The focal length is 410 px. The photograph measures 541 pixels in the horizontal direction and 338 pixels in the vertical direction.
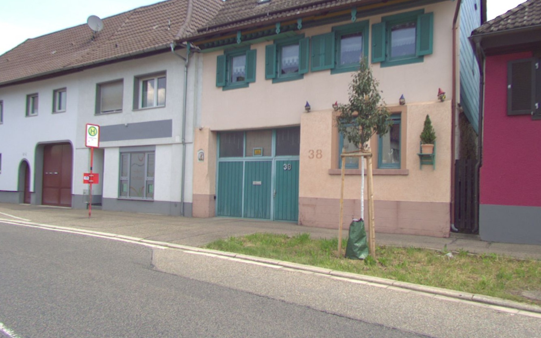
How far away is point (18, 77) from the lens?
20.1m

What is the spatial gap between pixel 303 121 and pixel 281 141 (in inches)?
47.7

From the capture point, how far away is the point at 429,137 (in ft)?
31.3

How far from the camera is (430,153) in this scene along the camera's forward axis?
9.78 metres

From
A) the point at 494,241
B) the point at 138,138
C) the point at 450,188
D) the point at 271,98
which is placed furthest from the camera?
the point at 138,138

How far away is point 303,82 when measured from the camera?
1206 centimetres

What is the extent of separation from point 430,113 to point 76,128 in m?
15.1

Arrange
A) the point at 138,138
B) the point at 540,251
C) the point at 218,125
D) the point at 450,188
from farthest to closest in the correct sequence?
the point at 138,138
the point at 218,125
the point at 450,188
the point at 540,251

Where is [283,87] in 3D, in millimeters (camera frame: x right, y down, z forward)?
(394, -2442, 12451)

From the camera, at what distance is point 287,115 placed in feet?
40.4

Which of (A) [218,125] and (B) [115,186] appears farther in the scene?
(B) [115,186]

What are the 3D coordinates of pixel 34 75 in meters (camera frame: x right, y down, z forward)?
(-10.87, -4.17, 18.93)

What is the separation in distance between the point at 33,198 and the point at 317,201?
1547 cm

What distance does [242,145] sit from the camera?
1364 cm

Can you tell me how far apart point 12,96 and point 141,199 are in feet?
37.1

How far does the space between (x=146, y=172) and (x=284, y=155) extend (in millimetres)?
6011

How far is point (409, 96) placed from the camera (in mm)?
10345

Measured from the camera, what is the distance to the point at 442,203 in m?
9.60

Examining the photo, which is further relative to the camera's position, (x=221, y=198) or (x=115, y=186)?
(x=115, y=186)

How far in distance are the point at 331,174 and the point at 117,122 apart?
972 cm

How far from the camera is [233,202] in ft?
45.0

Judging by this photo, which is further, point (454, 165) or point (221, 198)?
point (221, 198)

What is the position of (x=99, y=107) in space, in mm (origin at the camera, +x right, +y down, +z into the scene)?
(-7338, -2566, 17602)
